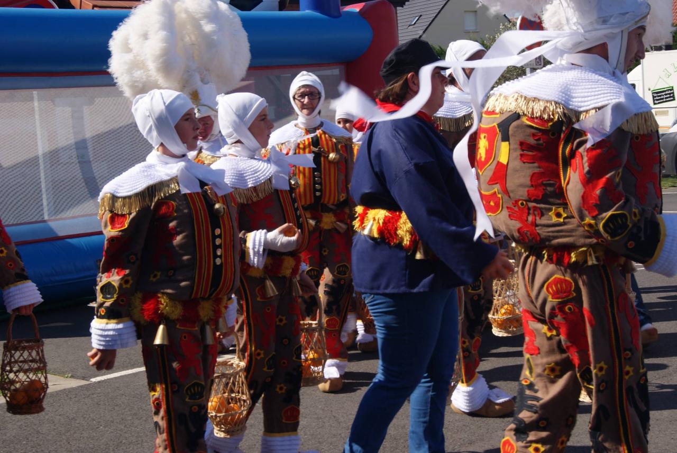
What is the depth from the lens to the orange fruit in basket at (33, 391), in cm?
749.6
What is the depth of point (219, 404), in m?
7.430
